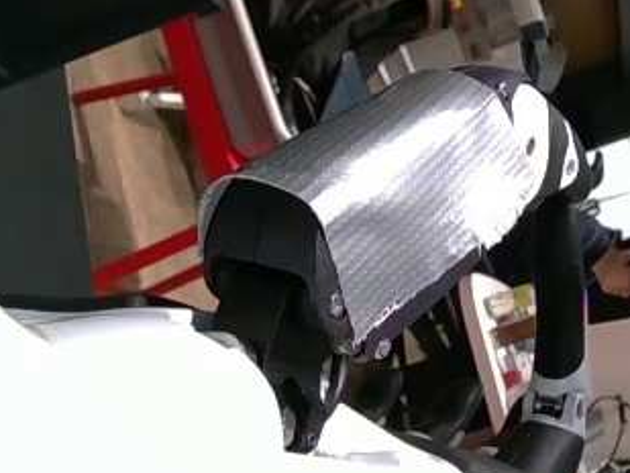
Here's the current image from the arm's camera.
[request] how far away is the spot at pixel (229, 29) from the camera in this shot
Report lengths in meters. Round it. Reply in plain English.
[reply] The spot at pixel (229, 29) sits 1.2 metres from the camera.
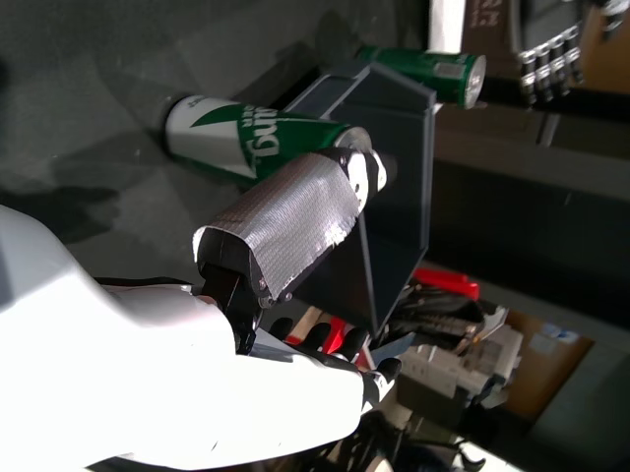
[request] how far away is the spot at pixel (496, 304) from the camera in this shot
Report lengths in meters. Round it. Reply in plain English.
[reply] The spot at pixel (496, 304) sits 2.6 metres from the camera.
